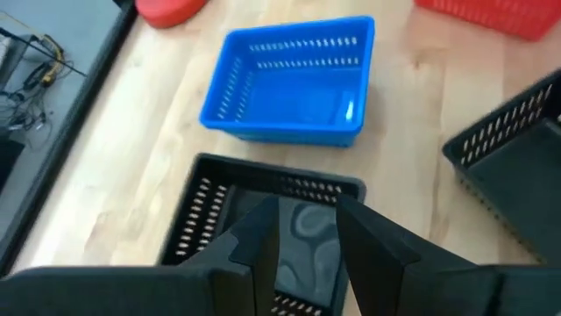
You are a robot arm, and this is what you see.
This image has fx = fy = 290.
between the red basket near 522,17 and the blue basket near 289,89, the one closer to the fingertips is the blue basket.
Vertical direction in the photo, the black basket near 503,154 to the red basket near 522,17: up.
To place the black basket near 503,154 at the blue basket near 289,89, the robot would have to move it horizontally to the left in the image.
